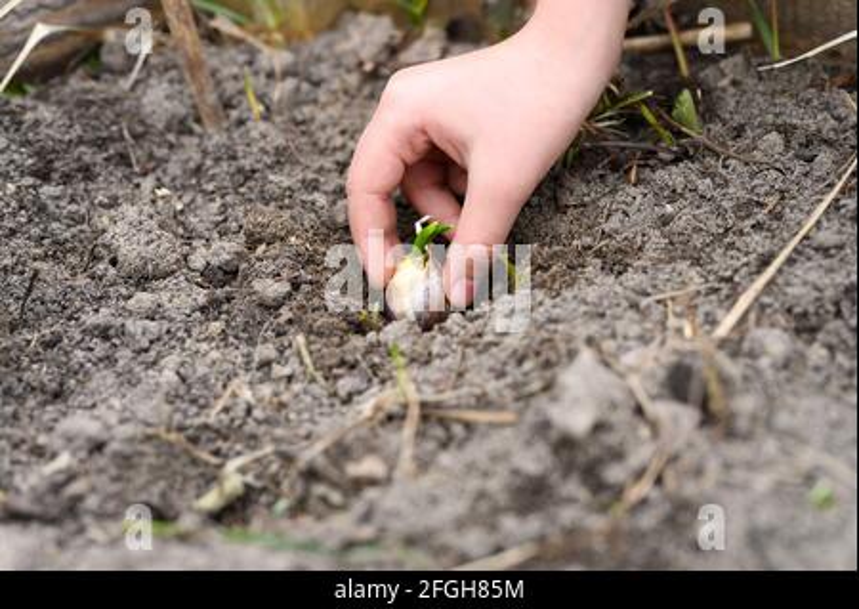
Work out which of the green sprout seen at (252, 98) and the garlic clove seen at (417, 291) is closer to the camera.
the garlic clove
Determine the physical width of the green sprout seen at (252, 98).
0.005 meters
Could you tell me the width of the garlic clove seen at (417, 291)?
0.022 meters
